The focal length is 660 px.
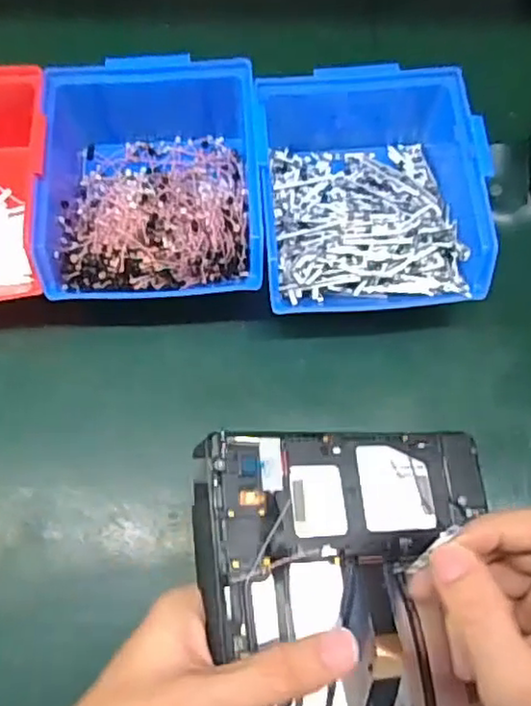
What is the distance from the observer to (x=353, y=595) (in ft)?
0.946

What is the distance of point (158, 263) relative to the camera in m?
0.367

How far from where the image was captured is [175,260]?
0.372m

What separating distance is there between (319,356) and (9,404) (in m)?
0.185

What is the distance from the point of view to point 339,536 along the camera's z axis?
0.301m

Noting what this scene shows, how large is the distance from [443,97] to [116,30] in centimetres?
78.2

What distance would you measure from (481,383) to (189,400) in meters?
0.172

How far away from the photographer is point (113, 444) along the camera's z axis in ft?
1.223

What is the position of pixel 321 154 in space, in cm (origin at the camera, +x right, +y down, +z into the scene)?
(3.7, -13.0, 44.1)

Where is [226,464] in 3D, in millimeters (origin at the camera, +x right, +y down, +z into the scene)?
(-17, 49, 287)

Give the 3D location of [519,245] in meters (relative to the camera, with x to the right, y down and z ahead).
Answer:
(0.155, -0.065, 0.409)

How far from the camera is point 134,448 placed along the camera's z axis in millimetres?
373

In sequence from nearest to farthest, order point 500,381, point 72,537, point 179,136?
1. point 72,537
2. point 500,381
3. point 179,136

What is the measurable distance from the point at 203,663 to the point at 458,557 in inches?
4.42

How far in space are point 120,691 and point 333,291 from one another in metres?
0.233

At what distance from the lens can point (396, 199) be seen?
0.415m

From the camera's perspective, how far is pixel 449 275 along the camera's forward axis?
0.378m

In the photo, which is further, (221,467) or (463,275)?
(463,275)

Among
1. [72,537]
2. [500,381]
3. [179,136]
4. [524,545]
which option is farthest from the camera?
[179,136]

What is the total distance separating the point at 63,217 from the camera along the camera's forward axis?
38.0cm

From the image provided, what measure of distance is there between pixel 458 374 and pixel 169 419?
17.3 cm

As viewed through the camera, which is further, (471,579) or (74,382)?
(74,382)

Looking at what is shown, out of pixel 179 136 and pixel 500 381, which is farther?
pixel 179 136
